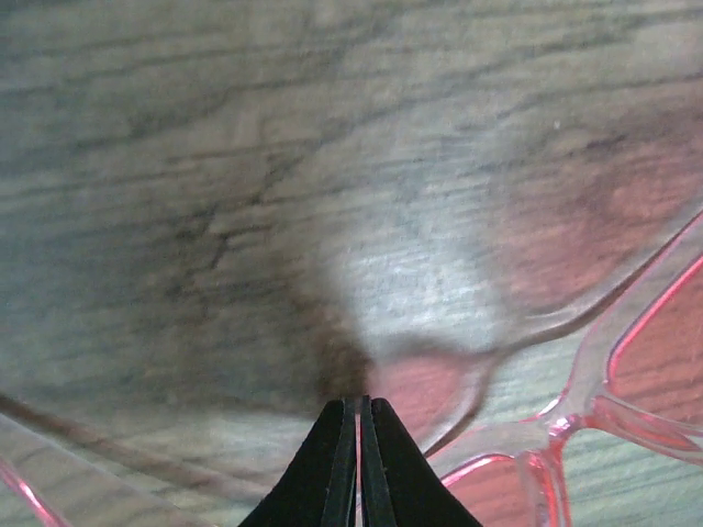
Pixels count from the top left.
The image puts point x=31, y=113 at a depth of 6 centimeters.
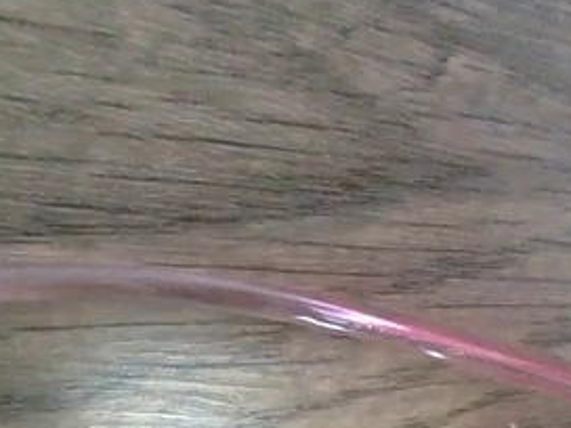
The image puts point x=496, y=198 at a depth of 11 centimeters.
